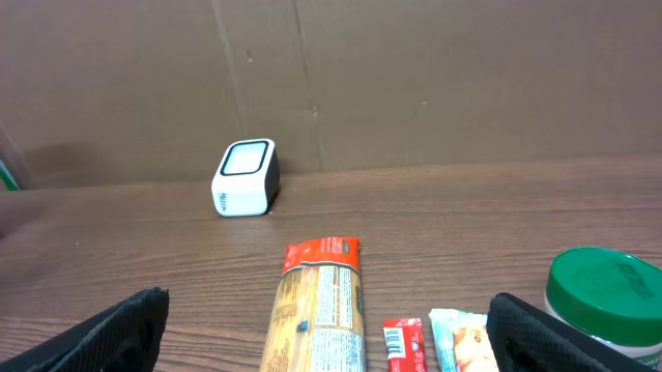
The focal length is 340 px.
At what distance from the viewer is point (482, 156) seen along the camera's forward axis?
1.906 ft

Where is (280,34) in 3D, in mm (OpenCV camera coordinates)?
(-85, -253, 558)

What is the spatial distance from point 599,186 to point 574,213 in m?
0.09

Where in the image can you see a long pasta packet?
(318, 310)

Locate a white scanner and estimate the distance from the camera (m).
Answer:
(247, 177), 0.518 m

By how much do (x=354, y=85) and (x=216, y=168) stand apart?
1.100 feet

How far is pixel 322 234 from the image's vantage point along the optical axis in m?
0.46

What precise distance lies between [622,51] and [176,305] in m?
0.68

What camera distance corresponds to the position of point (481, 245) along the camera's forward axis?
0.39 meters

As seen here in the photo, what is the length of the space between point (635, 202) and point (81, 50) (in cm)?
93.7

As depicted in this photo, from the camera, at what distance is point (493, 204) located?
1.512 feet

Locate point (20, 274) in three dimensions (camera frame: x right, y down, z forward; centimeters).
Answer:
(-44.9, 12.7, 47.8)

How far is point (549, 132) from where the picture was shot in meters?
0.54

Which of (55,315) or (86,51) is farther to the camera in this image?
(86,51)

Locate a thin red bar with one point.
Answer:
(405, 345)

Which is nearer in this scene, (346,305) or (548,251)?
(346,305)

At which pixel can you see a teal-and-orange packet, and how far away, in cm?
(463, 340), 23.1 cm

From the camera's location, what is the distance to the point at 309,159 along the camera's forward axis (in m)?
0.65

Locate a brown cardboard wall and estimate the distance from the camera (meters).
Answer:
[415,72], 0.543 meters

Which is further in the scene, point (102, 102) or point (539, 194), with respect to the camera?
point (102, 102)

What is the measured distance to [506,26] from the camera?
49.1 centimetres

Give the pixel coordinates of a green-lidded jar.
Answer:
[607, 295]

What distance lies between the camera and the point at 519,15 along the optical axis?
0.48 m
